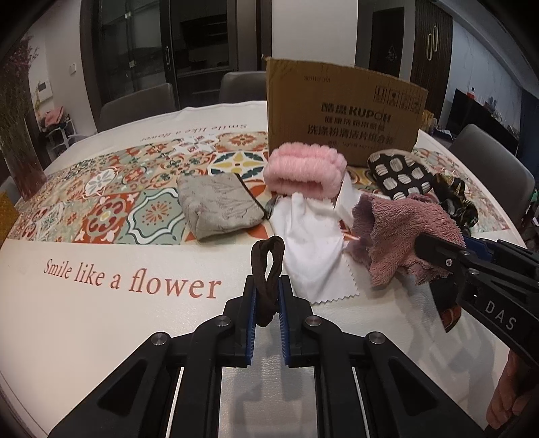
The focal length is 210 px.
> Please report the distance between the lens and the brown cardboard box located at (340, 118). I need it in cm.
around 23.2 cm
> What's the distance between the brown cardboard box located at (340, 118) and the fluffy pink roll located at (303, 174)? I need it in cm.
around 10.9 cm
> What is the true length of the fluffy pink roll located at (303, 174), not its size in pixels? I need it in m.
around 0.086 m
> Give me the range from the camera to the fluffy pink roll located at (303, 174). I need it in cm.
around 20.8 cm
